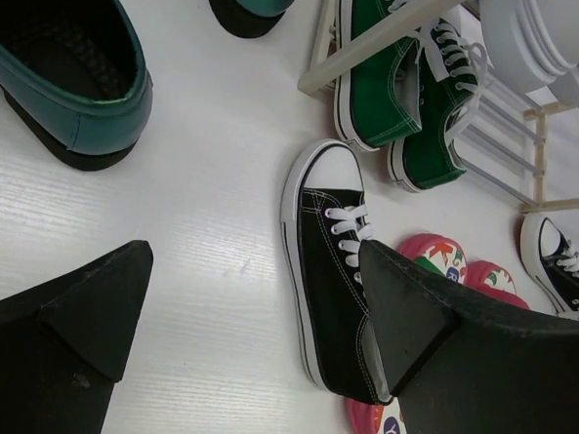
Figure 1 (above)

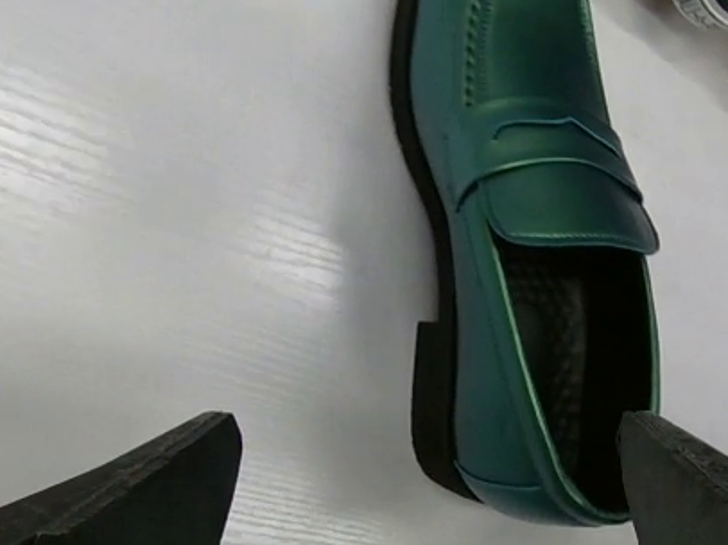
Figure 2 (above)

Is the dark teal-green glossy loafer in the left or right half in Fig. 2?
right

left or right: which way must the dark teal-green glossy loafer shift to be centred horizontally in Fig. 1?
right

